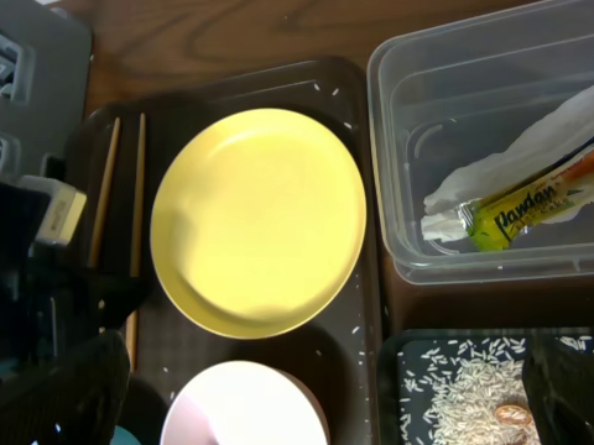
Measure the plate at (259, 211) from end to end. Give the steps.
True size: about 18.6 cm
Edges: (258, 109), (258, 338)
Size in the image = 338 - 109 = 229 px
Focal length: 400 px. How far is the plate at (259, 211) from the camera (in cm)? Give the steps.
Depth = focal length * true size / size in the image = 400 * 18.6 / 229 = 32.5 cm
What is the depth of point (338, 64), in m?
0.345
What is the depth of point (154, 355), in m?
0.338
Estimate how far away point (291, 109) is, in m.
0.351
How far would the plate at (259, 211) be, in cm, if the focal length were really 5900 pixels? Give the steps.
Depth = focal length * true size / size in the image = 5900 * 18.6 / 229 = 479.2 cm
